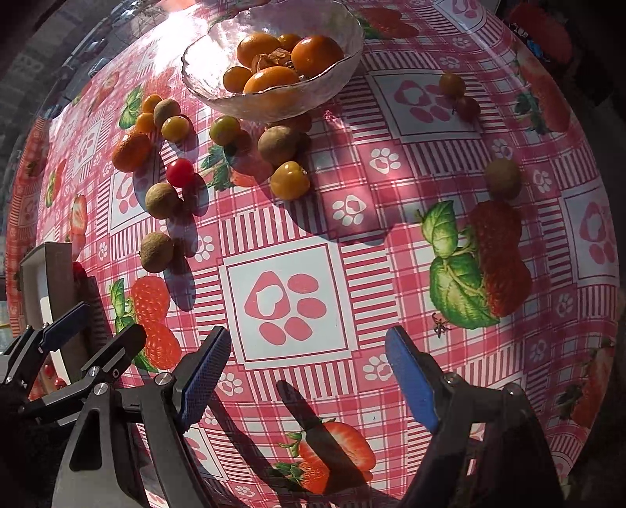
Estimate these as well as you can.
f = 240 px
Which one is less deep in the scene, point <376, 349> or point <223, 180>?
Point <376, 349>.
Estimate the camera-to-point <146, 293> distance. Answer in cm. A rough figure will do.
16 cm.
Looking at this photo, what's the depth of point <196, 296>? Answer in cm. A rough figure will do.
15 cm.
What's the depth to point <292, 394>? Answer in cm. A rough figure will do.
14 cm.
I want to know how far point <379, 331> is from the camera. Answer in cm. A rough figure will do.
13 cm.
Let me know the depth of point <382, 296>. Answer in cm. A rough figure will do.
13 cm.
